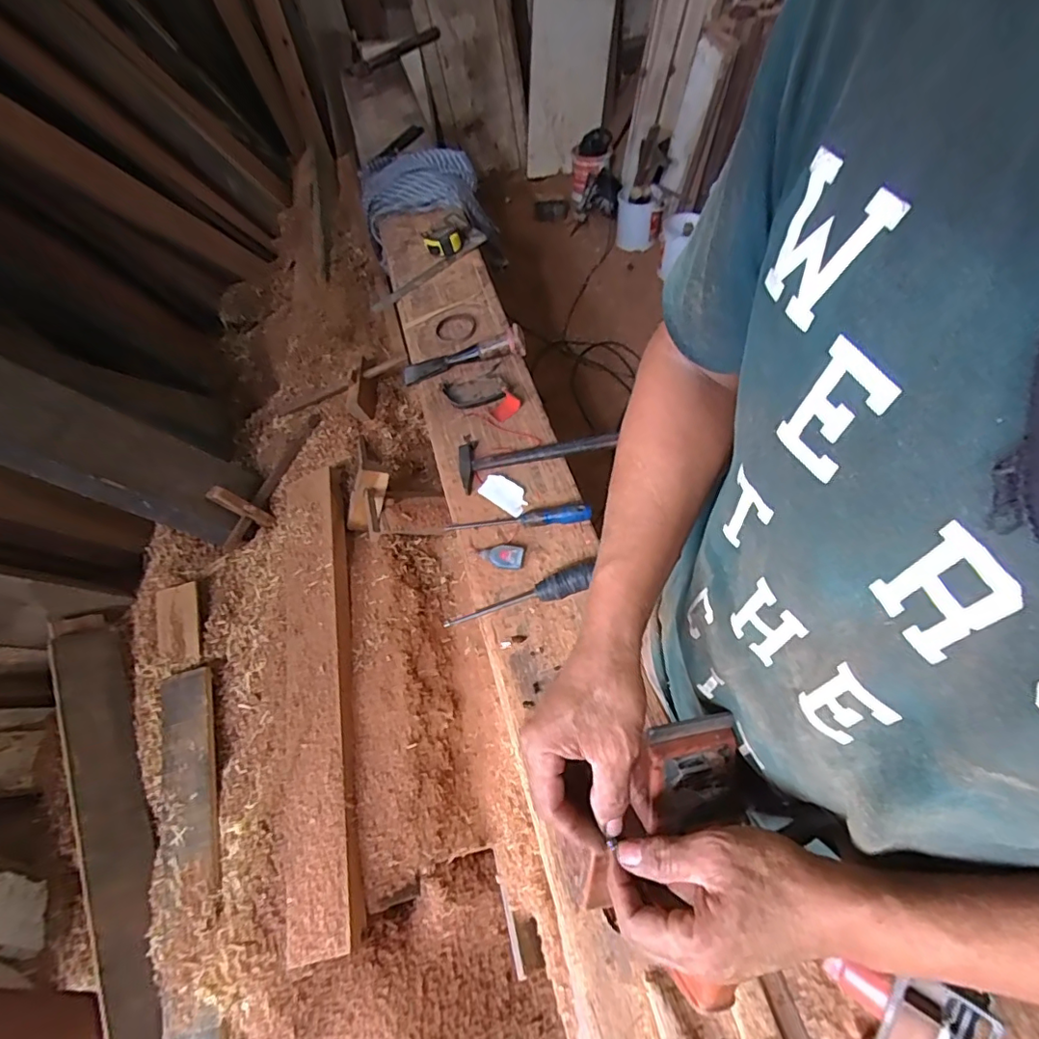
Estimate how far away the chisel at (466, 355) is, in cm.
99.6
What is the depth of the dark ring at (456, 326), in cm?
106.3
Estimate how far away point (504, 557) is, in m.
0.779
